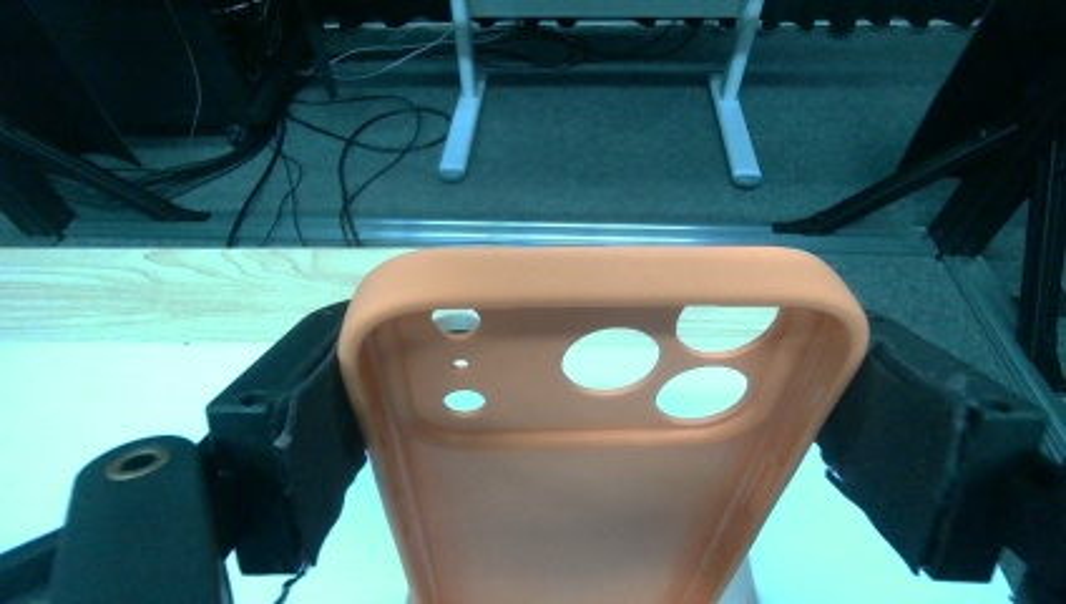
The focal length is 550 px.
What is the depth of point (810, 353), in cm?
7.9
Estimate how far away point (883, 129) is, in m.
1.52
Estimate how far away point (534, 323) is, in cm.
7.8
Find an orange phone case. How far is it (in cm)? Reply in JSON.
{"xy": [574, 492], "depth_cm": 9.8}
